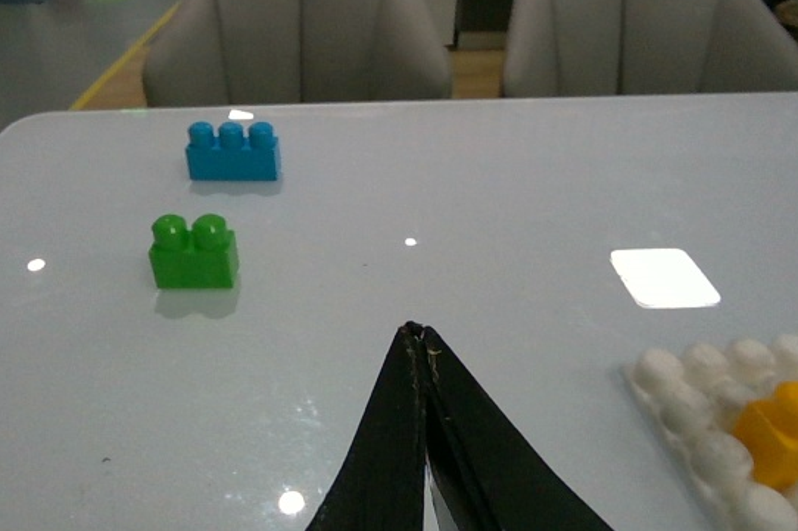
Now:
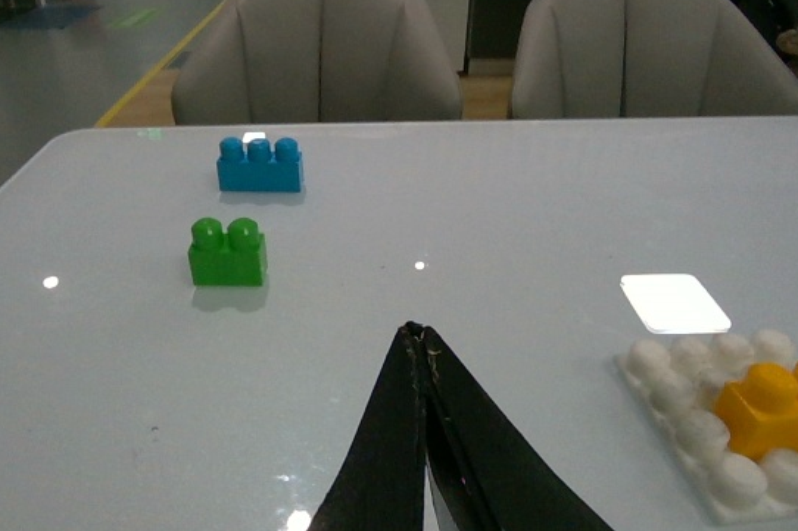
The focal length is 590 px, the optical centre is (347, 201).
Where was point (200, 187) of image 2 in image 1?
[169, 176]
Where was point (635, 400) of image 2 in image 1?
[643, 416]
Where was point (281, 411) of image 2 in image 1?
[250, 434]
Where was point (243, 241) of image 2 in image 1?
[210, 240]
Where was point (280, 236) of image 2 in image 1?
[254, 230]
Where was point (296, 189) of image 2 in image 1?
[272, 177]
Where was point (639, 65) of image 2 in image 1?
[638, 38]
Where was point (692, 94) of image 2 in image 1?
[693, 69]
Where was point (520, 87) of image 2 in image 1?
[513, 62]
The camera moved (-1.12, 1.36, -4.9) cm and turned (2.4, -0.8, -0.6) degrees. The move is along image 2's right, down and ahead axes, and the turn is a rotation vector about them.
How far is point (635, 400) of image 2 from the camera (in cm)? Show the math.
Same point in image 1: (643, 416)
Lens distortion: small
Corrected for the turn = (643, 416) rotated by (-2.4, 0.8, 0.6) degrees = (656, 449)
Shift in y = 449 - 400 = 49 px
Pixels from centre = 449 - 201 = 248 px
Depth = (focal length × move down - pixels from centre × move ahead) / shift = (590 × 1.36 - 248 × (-4.9)) / 49 = (802.4 - (-1215.2)) / 49 = 2017.6 / 49 = 41.2 cm
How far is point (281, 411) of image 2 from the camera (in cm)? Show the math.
Same point in image 1: (250, 434)
Lens distortion: small
Corrected for the turn = (250, 434) rotated by (-2.4, 0.8, 0.6) degrees = (254, 461)
Shift in y = 461 - 411 = 50 px
Pixels from centre = 461 - 201 = 260 px
Depth = (focal length × move down - pixels from centre × move ahead) / shift = (590 × 1.36 - 260 × (-4.9)) / 50 = (802.4 - (-1274)) / 50 = 2076.4 / 50 = 41.5 cm
